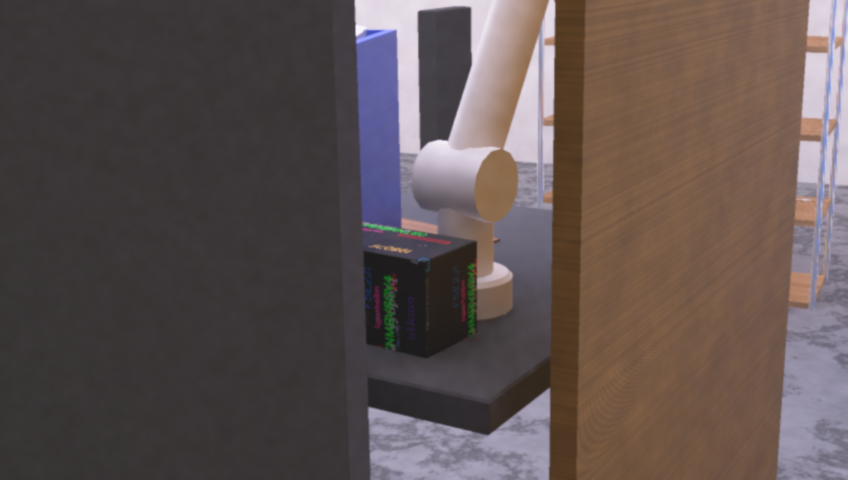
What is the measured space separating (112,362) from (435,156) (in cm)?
34.2

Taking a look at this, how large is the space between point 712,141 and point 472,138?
19.5cm

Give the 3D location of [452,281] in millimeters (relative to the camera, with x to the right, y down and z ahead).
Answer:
(22, 32, 889)

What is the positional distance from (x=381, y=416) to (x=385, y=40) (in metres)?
1.354

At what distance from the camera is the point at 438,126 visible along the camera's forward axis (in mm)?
3065

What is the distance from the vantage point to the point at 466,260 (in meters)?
0.901

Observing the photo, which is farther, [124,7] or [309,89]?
[124,7]

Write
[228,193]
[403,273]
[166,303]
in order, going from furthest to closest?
[403,273] → [166,303] → [228,193]

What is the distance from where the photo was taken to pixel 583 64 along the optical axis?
2.258 ft

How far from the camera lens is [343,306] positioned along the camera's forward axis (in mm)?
608

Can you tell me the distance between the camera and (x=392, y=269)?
876mm

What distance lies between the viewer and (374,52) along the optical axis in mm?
1078

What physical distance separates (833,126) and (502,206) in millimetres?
2300

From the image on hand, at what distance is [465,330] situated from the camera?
91.5 centimetres

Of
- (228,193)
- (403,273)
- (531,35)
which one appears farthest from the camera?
(531,35)

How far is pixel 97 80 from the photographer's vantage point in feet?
2.188

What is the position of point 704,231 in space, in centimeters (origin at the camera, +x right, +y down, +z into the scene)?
(23.1, -0.7, 93.6)

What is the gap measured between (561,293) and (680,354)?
0.755ft

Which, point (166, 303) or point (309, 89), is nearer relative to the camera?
point (309, 89)

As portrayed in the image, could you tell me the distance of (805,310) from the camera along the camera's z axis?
294.9cm

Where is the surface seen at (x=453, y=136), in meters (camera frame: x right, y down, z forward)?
(0.025, -0.087, 0.952)

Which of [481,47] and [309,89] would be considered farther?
[481,47]

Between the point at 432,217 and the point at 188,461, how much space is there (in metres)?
0.650
